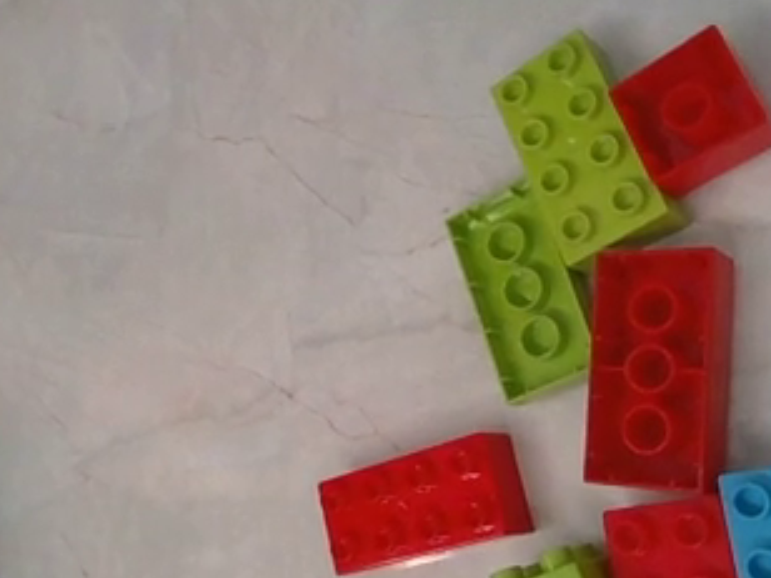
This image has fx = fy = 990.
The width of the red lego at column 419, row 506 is 1.3 in.
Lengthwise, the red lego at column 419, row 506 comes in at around 2.6 in.
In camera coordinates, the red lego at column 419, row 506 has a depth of 12.0 in.
